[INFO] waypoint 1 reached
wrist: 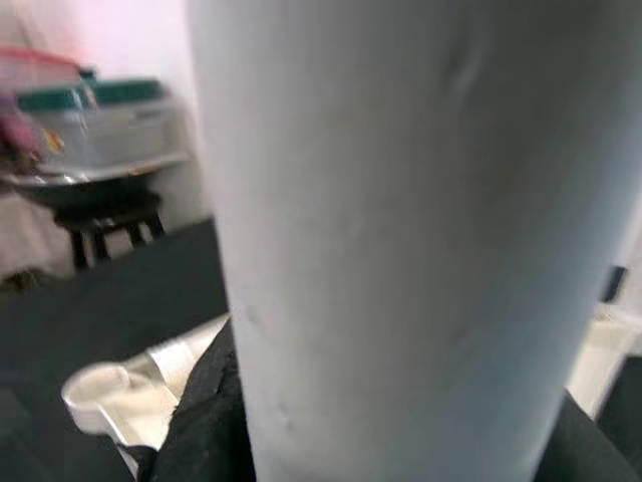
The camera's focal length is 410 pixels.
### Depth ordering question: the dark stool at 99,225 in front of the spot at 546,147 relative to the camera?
No

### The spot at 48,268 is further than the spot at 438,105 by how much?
92.2 centimetres

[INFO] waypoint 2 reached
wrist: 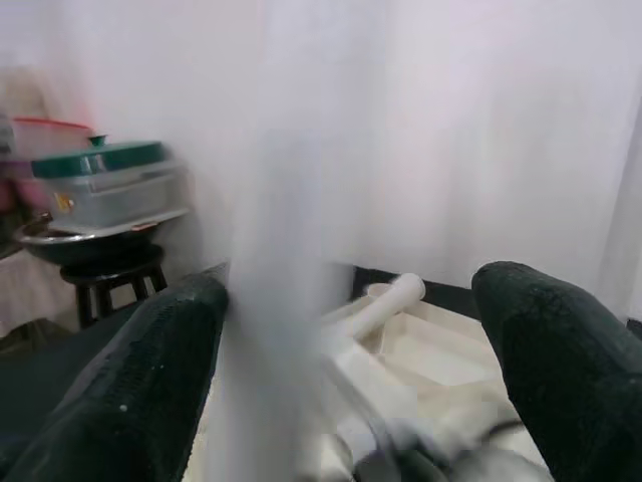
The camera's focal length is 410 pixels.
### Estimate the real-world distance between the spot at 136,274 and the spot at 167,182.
24.1 centimetres

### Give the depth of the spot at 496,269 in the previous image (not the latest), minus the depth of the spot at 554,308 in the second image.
-2.6 centimetres

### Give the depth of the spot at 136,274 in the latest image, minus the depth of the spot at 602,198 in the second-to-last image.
91.9 centimetres

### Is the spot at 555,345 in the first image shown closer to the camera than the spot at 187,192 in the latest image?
Yes

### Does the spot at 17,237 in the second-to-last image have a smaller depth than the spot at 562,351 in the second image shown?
No

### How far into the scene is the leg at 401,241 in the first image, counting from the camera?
4.5 centimetres

